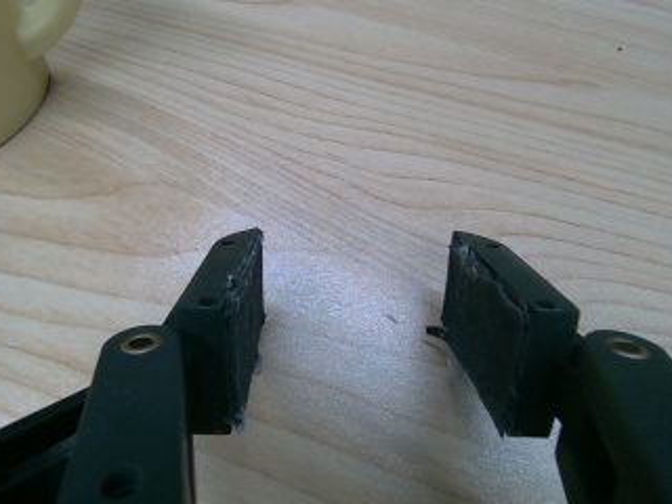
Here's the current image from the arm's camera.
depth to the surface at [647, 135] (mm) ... 141
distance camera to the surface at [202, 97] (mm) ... 147
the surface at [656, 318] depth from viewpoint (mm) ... 112
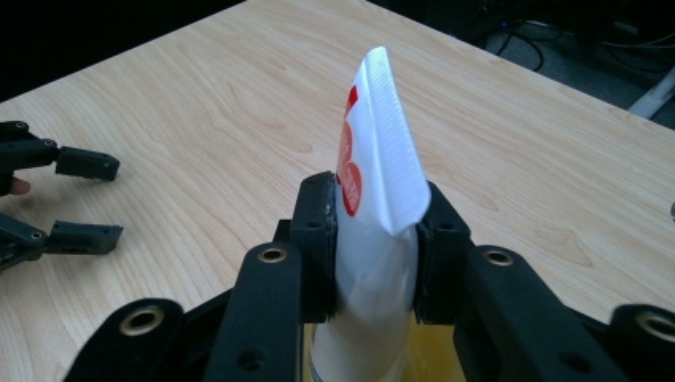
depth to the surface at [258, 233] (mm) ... 252
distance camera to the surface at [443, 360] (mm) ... 192
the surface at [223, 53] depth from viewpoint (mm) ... 401
